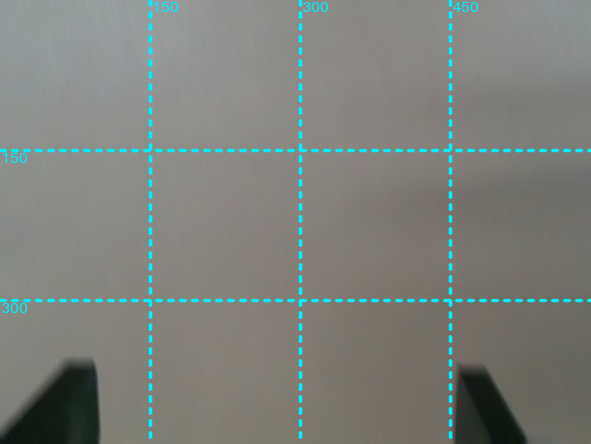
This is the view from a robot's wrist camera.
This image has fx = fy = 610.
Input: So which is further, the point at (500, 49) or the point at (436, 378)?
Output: The point at (436, 378).
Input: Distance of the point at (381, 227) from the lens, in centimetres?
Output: 58.9 cm.
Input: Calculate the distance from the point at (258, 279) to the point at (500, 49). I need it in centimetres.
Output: 31.5 cm.
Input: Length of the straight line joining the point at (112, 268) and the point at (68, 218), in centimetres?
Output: 6.4 cm.
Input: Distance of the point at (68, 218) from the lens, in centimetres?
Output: 59.2 cm.
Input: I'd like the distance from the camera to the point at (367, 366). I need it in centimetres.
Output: 63.1 cm.
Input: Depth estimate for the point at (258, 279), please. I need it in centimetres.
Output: 60.6 cm.
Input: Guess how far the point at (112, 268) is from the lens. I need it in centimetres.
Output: 60.6 cm.
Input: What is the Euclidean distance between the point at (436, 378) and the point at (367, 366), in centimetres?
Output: 7.3 cm.
